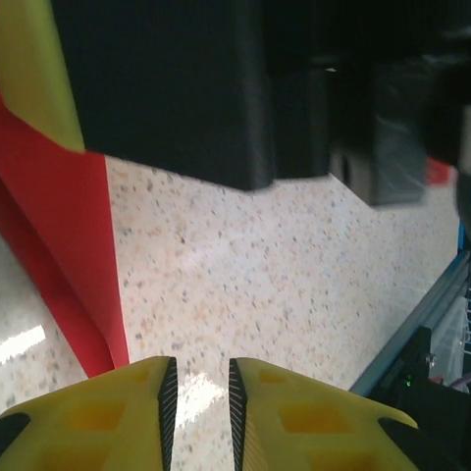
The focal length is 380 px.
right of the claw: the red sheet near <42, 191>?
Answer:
no
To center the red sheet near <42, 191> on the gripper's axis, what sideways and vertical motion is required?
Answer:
left: 47 mm / up: 34 mm
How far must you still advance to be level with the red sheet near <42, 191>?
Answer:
36 mm
